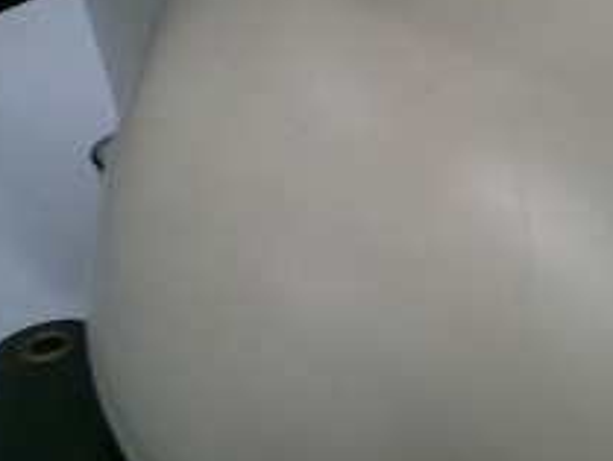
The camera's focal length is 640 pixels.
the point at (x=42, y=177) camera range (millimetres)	406
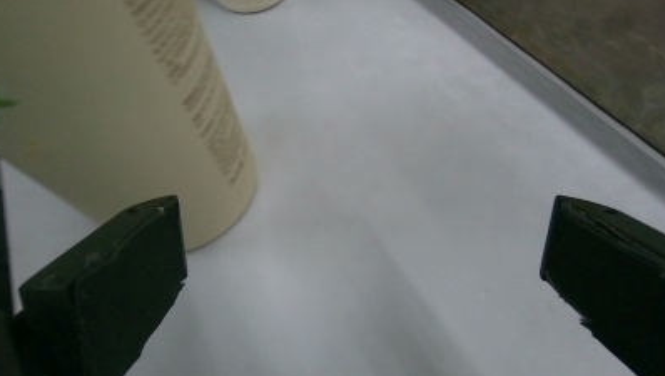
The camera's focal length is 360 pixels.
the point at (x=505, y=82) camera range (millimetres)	214
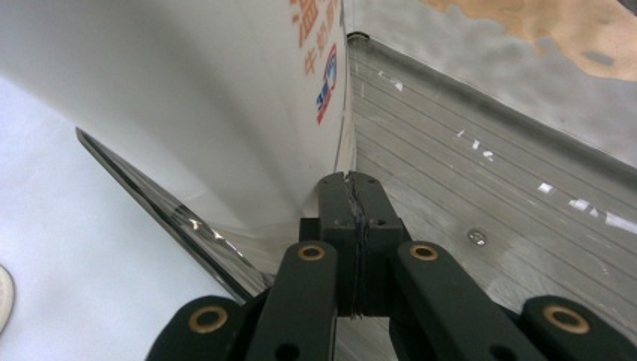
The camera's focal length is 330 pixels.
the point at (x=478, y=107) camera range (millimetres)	177
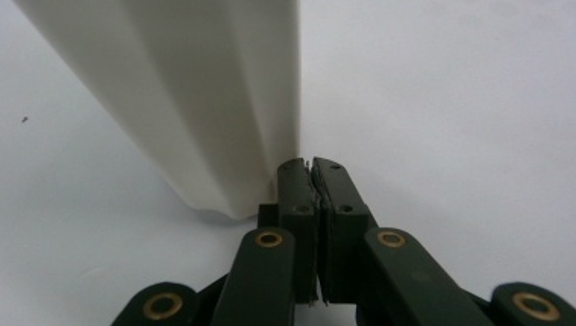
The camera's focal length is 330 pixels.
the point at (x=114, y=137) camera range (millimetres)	131
